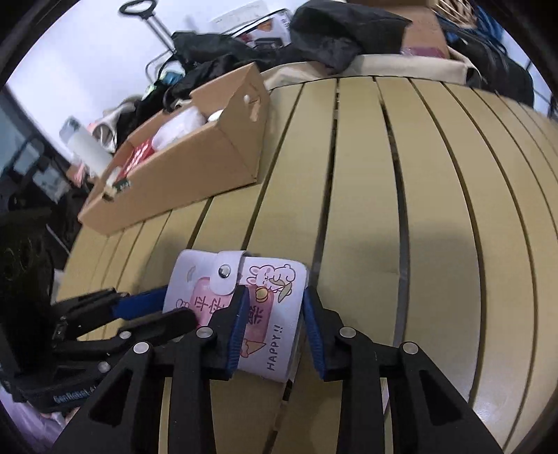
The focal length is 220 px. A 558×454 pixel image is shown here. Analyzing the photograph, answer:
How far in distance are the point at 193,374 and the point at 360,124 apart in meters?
0.239

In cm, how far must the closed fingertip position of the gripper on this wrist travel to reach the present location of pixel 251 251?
4.4

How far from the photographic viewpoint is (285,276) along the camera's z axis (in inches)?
4.84

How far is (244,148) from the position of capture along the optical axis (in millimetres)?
173

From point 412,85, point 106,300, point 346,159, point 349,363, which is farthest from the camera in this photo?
point 412,85

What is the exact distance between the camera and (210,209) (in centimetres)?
20.1

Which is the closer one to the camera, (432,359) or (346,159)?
(432,359)

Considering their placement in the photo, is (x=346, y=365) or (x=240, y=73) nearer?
(x=346, y=365)

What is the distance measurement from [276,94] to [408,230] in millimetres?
305

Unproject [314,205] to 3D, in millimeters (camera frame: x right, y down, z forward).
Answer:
(29, -24, 161)

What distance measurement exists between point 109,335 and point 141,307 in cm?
12.0

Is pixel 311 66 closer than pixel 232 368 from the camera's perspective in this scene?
No

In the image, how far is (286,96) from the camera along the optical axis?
0.281m

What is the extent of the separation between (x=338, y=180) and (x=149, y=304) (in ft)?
0.593

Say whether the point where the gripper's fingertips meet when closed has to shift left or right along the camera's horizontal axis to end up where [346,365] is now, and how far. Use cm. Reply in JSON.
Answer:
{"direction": "right", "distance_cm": 2.4}

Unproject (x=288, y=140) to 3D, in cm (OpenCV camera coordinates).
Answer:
(1.4, -10.3, 21.5)

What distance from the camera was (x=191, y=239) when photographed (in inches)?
7.58

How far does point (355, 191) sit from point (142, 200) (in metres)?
0.221

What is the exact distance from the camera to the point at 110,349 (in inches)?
2.96

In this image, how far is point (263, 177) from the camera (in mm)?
198

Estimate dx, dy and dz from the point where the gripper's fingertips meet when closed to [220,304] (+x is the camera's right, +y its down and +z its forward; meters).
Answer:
(-0.037, 0.007, 0.001)

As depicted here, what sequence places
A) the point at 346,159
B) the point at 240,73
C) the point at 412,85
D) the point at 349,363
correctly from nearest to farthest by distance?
the point at 349,363, the point at 346,159, the point at 412,85, the point at 240,73

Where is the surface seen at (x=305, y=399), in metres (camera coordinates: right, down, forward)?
(0.017, 0.093, 0.097)

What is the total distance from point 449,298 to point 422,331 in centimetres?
2.6

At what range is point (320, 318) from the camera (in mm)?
91

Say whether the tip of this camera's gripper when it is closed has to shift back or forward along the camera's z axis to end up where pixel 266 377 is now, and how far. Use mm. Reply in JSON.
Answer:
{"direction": "back", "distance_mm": 23}

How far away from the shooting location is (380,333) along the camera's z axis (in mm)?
101
